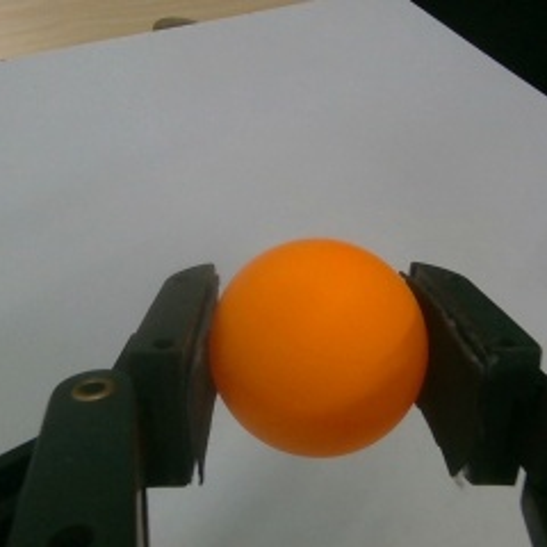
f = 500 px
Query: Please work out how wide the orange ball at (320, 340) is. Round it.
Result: 3 centimetres.
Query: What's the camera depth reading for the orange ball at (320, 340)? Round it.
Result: 7 centimetres.
